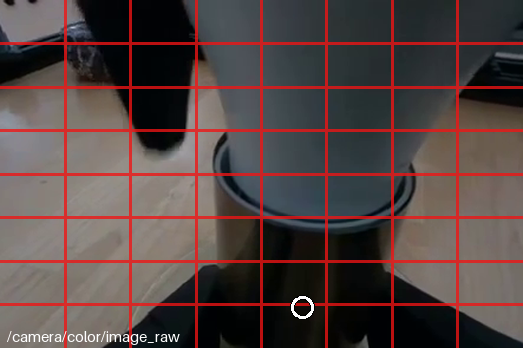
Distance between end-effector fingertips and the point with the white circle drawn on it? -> 3.4 cm
